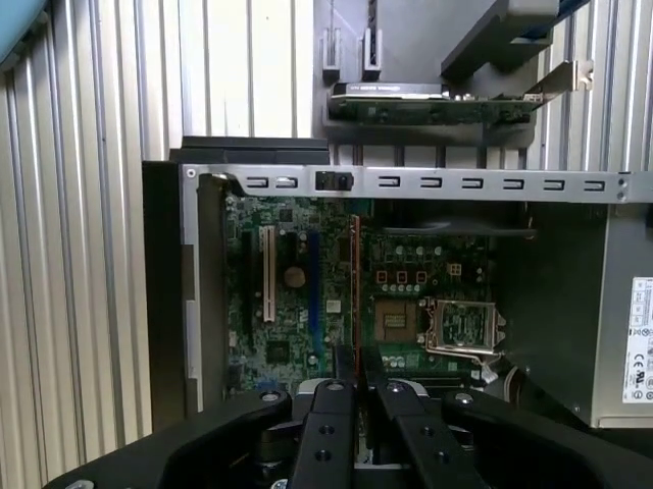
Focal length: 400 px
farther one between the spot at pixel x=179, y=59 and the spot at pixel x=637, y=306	the spot at pixel x=179, y=59
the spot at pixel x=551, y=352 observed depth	289 millimeters
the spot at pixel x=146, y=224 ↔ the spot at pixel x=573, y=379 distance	280 millimeters
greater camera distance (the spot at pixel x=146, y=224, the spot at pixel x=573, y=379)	the spot at pixel x=573, y=379
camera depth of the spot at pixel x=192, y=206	218 millimeters
